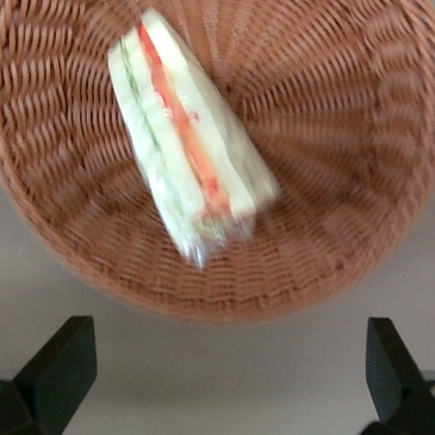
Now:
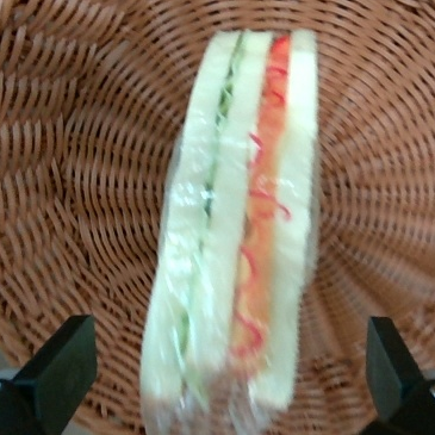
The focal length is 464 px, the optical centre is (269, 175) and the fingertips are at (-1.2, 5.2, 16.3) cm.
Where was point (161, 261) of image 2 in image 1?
[151, 184]
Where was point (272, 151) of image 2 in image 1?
[168, 90]
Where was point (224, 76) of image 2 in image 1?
[125, 72]
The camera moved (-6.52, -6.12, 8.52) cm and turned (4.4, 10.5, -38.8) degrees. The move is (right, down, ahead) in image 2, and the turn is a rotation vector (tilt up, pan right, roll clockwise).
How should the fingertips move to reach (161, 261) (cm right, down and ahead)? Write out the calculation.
Match in image 1: (151, 184)
Lens distortion: small
Corrected for the turn = (151, 184) rotated by (-4.4, -10.5, 38.8) degrees = (72, 109)
Disparity in y = 109 - 261 = -152 px
Pixels from centre = 109 - 175 = -66 px
Depth = (focal length · move down - pixels from centre · move ahead) / disparity = (464 · (-6.12) - (-66) · 8.52) / (-152) = (-2839.68 - (-562.32)) / (-152) = -2277.36 / (-152) = 15.0 cm
Right of the camera = (x - centre x) · depth / focal length = (161 - 269) · 15.0 / 464 = -3.5 cm
Down from the camera = (y - centre y) · depth / focal length = (261 - 175) · 15.0 / 464 = 2.8 cm
Offset = (right, down, depth) - fingertips = (-3.5, 2.8, 15.0) - (-1.2, 5.2, 16.3) = (-2.3, -2.4, -1.3) cm
Would the fingertips close on that exact spot? no
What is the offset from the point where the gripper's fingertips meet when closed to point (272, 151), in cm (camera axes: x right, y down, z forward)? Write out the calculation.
Match in image 1: (168, 90)
Lens distortion: small
Corrected for the turn = (168, 90) rotated by (-4.4, -10.5, 38.8) degrees = (151, 47)
Disparity in x = 151 - 272 = -121 px
Pixels from centre = 151 - 269 = -118 px
Depth = (focal length · move right - pixels from centre · move ahead) / disparity = (464 · (-6.52) - (-118) · 8.52) / (-121) = (-3025.28 - (-1005.36)) / (-121) = -2019.92 / (-121) = 16.7 cm
Right of the camera = (x - centre x) · depth / focal length = (272 - 269) · 16.7 / 464 = 0.1 cm
Down from the camera = (y - centre y) · depth / focal length = (151 - 175) · 16.7 / 464 = -0.9 cm
Offset = (right, down, depth) - fingertips = (0.1, -0.9, 16.7) - (-1.2, 5.2, 16.3) = (1.3, -6.1, 0.4) cm
Would the fingertips close on that exact spot? no
